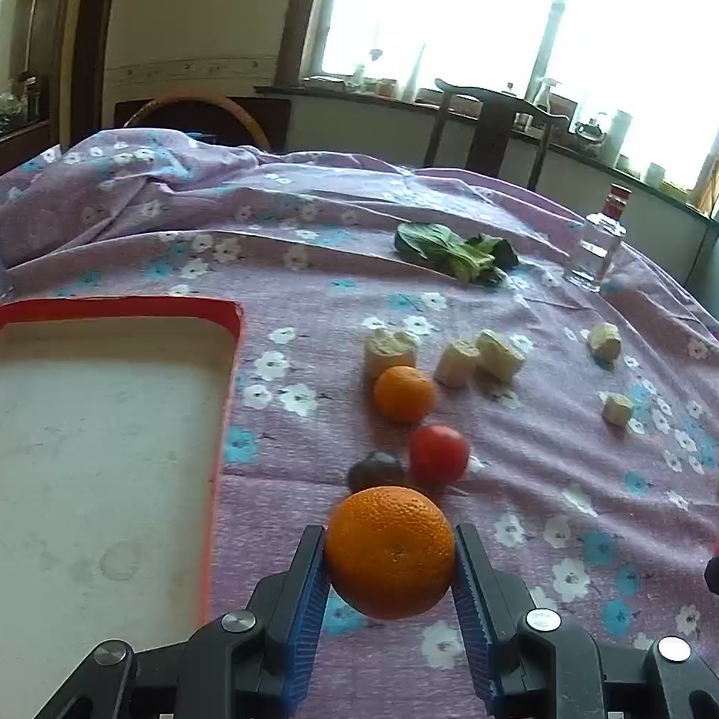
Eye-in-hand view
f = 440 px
<question>Which way, right or left, should the red-rimmed white tray located at (39, 515) be shifted to be centred horizontally in the image?
A) left
B) right</question>
<answer>B)</answer>
<question>If the robot picked up the red-rimmed white tray located at (39, 515), which horizontal direction would it need to carry it to reach the red tomato located at (437, 447)?
A) right
B) left</question>
<answer>A)</answer>
<question>Going by the photo, to move the orange located at (389, 544) to where the red-rimmed white tray located at (39, 515) is, would you go right or left?
A) left
B) right</question>
<answer>A)</answer>
